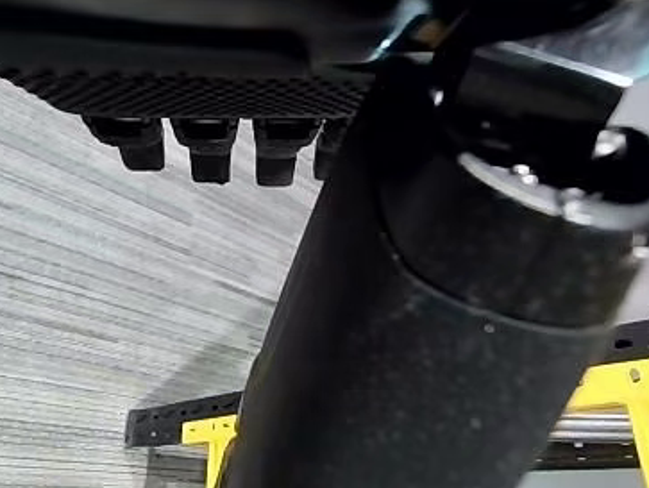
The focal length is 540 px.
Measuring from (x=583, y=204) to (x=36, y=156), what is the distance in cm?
75.4

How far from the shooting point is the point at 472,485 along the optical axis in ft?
0.29

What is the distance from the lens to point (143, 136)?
0.13m

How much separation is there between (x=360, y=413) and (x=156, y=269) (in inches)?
29.50

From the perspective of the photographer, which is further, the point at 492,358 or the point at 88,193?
the point at 88,193

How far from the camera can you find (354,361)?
0.08 meters

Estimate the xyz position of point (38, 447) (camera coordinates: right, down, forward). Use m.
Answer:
(-0.328, 0.234, 0.603)

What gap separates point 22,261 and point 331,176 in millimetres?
667

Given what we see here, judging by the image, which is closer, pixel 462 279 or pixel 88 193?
pixel 462 279

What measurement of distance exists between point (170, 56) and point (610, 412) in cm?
43.5

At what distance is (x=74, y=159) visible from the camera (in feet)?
2.39

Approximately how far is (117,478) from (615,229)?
2.379ft

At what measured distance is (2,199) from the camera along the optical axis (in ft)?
2.09

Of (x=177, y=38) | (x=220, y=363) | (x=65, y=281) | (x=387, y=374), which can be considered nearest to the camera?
(x=177, y=38)

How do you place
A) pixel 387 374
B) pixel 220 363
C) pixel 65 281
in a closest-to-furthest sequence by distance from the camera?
pixel 387 374 → pixel 65 281 → pixel 220 363

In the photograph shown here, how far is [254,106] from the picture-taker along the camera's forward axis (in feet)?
0.31

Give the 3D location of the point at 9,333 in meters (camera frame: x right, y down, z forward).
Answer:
(-0.369, 0.106, 0.606)

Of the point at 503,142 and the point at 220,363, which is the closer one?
the point at 503,142

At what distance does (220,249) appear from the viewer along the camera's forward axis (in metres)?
0.90

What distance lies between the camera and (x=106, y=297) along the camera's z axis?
2.346 feet

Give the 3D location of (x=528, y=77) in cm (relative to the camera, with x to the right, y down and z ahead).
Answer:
(2.4, -2.0, 6.8)

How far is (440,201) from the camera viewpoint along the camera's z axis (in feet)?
0.23

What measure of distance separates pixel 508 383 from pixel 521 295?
0.01m
